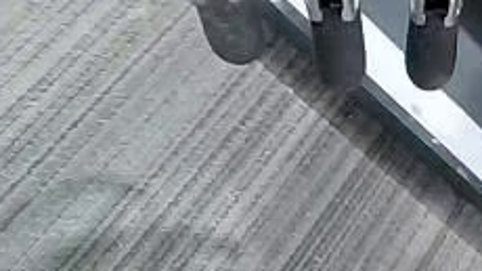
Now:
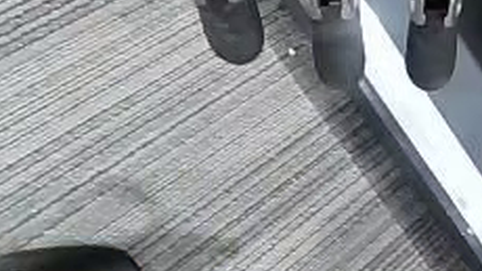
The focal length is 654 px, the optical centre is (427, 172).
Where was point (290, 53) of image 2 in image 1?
out of view
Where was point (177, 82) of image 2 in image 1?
[91, 52]
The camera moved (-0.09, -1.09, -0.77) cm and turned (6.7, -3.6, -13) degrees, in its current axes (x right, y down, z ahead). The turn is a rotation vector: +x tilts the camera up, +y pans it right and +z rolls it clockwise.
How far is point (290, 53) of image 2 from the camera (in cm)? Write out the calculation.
Match in image 1: out of view, so can't triangulate
Estimated depth ≈ 60.5 cm
